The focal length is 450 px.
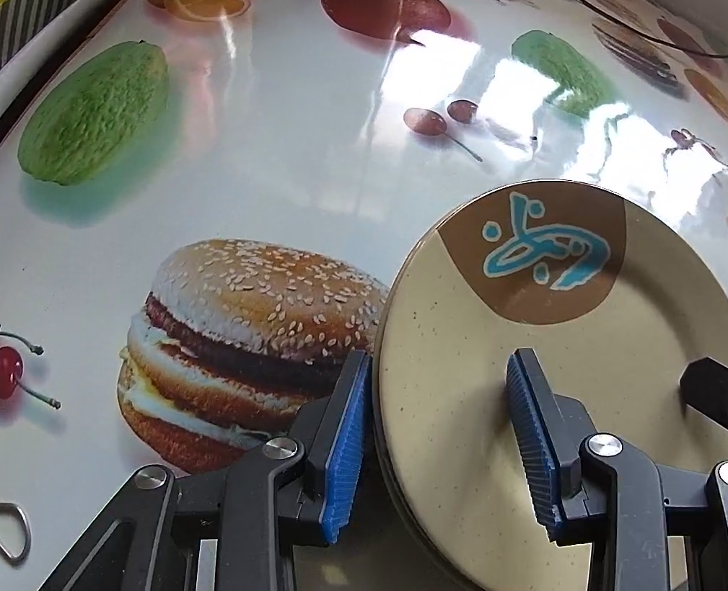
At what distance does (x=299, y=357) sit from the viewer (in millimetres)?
139

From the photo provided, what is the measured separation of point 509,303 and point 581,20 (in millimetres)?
304

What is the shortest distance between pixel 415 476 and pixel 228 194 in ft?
0.384

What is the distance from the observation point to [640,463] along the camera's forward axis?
66 millimetres

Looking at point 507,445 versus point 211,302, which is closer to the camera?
point 507,445

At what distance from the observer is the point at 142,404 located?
12.4 centimetres

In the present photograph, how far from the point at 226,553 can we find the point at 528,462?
63 millimetres

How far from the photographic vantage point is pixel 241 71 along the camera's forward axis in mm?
184

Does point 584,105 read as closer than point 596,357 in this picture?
No

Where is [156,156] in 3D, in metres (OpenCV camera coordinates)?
(-0.085, -0.053, 0.159)

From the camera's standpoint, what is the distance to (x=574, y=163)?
198mm

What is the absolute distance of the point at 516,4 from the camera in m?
0.266

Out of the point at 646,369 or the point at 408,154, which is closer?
the point at 646,369

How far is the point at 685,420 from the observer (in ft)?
0.406

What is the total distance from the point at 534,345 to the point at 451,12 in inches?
8.86

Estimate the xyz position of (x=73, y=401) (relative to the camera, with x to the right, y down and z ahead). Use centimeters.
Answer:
(-9.6, 3.7, 11.9)

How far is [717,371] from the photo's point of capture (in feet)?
0.374

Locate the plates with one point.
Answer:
(554, 380)
